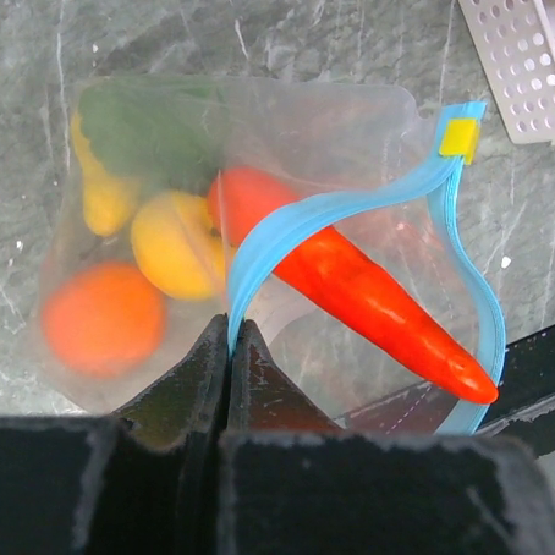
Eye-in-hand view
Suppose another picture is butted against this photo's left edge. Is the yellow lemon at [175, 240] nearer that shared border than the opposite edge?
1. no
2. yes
2
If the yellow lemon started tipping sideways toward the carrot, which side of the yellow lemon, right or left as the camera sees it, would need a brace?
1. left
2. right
2
